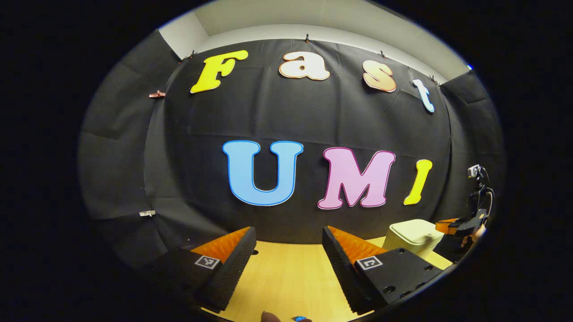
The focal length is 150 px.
In camera coordinates, the spot at pixel <270, 159> has a depth of 0.56 metres.
Seen from the camera, the spot at pixel <299, 86> lies at a depth of 0.54 metres.
Taking depth into account, the spot at pixel <257, 256> and the spot at pixel <299, 86> are 0.92 metres apart.
